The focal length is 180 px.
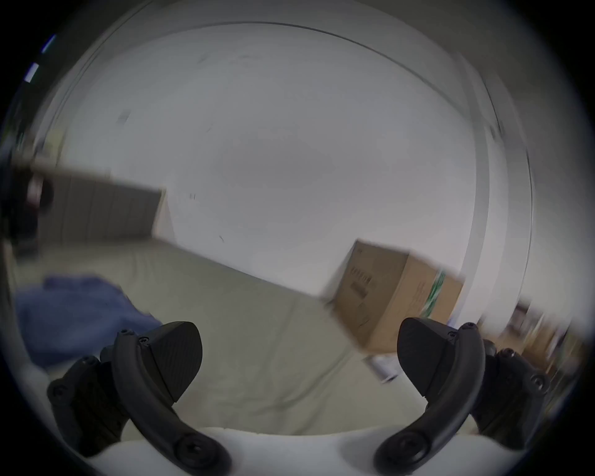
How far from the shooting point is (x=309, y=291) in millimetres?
1262

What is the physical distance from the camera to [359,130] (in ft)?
3.915

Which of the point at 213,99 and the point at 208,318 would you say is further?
the point at 213,99

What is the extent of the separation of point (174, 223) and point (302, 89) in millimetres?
1506

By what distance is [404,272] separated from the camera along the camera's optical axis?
67.1 centimetres

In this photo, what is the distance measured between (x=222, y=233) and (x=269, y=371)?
0.989m

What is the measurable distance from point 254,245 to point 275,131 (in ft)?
2.801

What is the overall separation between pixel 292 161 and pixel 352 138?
0.520 m

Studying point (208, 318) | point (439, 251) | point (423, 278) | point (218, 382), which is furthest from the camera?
point (439, 251)

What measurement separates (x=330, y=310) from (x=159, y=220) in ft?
4.812

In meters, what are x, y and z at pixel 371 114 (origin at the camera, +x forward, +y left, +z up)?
(1.186, -0.634, 1.059)

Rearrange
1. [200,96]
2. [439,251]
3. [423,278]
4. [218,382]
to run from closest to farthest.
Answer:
[218,382], [423,278], [200,96], [439,251]

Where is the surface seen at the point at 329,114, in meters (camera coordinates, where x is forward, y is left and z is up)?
(1.169, -0.259, 0.984)

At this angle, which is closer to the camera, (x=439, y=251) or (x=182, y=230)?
(x=182, y=230)

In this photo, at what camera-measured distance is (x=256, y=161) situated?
45.91 inches

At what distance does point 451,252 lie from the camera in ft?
4.336

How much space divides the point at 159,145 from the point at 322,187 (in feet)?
4.734

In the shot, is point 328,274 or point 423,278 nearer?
point 423,278

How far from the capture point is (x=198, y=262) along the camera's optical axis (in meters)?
1.013

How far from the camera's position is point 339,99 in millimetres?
1160

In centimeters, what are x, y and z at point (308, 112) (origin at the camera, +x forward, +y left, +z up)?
(115.8, -8.5, 98.3)

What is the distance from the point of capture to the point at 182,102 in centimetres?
105.6

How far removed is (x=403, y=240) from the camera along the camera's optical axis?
128.4 cm
